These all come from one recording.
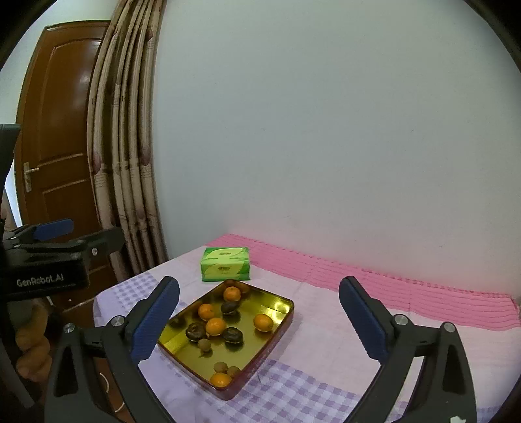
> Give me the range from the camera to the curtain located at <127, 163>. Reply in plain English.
Somewhere near 988 millimetres.
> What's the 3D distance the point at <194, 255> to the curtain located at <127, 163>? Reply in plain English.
That's roughly 809 millimetres.
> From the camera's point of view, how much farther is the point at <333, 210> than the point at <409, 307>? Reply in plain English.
It's 203 millimetres farther away.
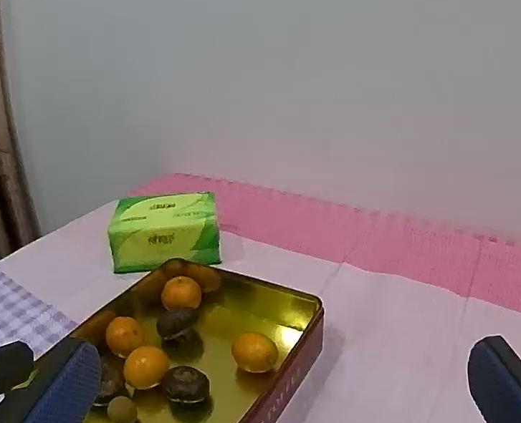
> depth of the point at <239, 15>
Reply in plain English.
About 624 millimetres.
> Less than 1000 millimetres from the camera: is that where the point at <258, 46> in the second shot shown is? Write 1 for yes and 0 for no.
1
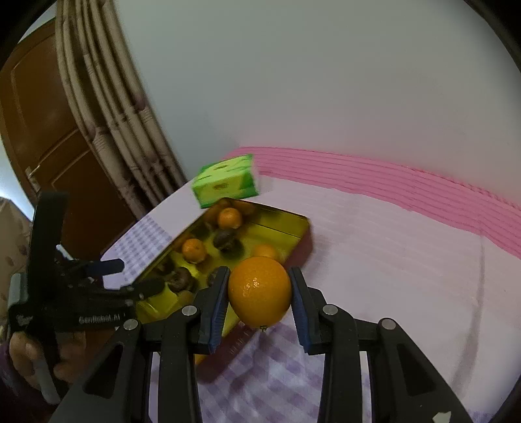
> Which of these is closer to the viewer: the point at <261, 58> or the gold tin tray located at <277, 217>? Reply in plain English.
Pretty sure it's the gold tin tray located at <277, 217>.
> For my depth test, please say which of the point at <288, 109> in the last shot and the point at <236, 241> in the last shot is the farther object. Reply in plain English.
Probably the point at <288, 109> in the last shot.
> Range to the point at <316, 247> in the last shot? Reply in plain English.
That's 268 millimetres.
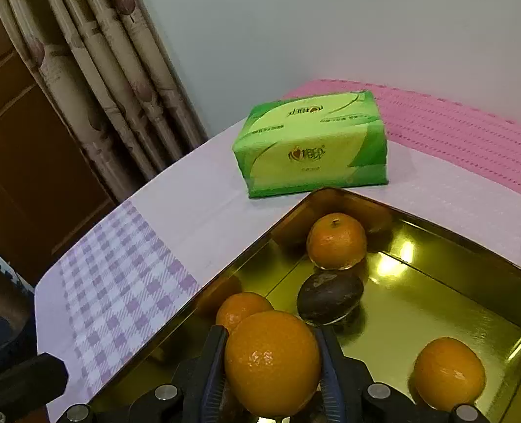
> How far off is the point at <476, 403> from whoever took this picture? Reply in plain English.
Looks like 106 millimetres.
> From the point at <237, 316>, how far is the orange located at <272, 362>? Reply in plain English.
It comes to 76 millimetres.
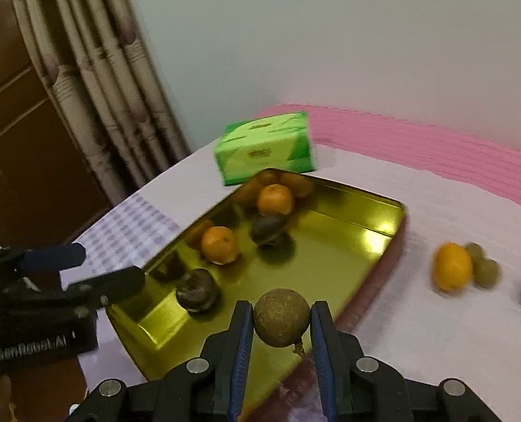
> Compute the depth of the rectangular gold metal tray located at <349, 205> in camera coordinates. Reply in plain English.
The depth is 278 millimetres.
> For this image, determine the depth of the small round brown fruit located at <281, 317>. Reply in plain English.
107 millimetres or so.
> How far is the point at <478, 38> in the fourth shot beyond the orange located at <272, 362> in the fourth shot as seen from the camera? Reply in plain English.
Just about 162 millimetres.
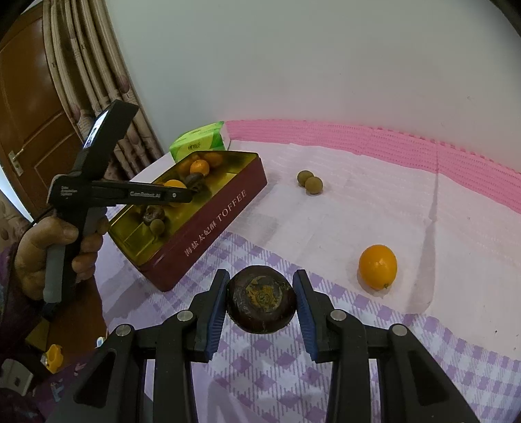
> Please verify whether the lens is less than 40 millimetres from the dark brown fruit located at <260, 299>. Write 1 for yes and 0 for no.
0
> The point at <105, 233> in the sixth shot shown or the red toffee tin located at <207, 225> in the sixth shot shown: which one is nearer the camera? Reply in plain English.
The point at <105, 233> in the sixth shot shown, it seems.
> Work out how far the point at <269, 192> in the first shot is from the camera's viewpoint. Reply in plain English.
Around 676 millimetres.
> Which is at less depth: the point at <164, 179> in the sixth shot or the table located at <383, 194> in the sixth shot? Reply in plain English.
The table located at <383, 194> in the sixth shot is nearer the lens.
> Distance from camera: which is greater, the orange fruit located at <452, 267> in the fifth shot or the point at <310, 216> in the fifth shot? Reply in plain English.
The point at <310, 216> in the fifth shot is the more distant one.
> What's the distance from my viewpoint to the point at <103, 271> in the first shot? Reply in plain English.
Looks like 1065 millimetres.
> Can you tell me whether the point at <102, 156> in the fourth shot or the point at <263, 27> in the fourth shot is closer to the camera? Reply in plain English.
The point at <263, 27> in the fourth shot is closer to the camera.
